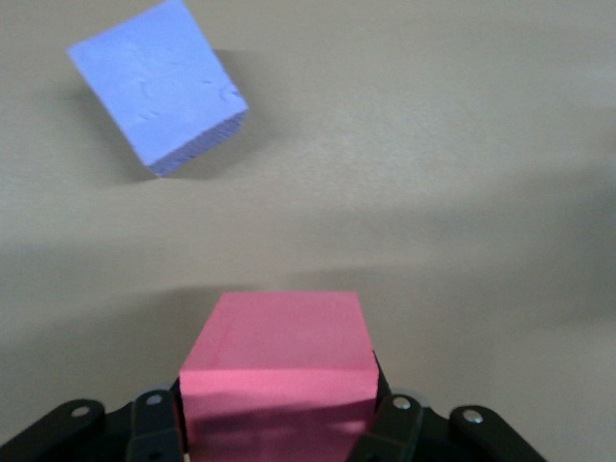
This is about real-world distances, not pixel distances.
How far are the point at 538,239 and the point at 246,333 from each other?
0.960 feet

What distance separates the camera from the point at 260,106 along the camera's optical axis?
25.4 centimetres

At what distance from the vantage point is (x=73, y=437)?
95 mm

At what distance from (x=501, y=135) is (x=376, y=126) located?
0.11m

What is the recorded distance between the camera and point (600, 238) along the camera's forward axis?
1.112 feet

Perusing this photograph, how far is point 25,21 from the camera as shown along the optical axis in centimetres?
21.7

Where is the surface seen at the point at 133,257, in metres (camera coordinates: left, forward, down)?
(0.112, 0.240, 0.017)

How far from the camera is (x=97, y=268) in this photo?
0.771ft

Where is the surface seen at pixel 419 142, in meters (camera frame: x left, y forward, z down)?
(-0.085, 0.285, -0.067)

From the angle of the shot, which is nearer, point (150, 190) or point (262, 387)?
point (262, 387)

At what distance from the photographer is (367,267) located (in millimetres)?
282

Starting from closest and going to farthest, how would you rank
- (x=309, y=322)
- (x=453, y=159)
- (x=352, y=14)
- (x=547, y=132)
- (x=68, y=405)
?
1. (x=68, y=405)
2. (x=309, y=322)
3. (x=352, y=14)
4. (x=453, y=159)
5. (x=547, y=132)

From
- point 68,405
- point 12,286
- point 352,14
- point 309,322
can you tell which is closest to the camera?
point 68,405

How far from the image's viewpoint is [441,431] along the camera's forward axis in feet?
0.35

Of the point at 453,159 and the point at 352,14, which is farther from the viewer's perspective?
the point at 453,159

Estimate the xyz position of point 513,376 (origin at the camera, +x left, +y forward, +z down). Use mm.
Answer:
(-181, 325, 128)

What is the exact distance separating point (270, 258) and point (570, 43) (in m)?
0.31

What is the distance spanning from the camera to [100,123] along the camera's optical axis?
9.05 inches

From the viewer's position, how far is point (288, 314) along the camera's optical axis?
147 millimetres

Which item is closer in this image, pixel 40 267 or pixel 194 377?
pixel 194 377

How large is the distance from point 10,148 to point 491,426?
27.3 centimetres

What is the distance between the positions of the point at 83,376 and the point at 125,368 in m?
0.03

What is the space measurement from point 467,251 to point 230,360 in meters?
0.24
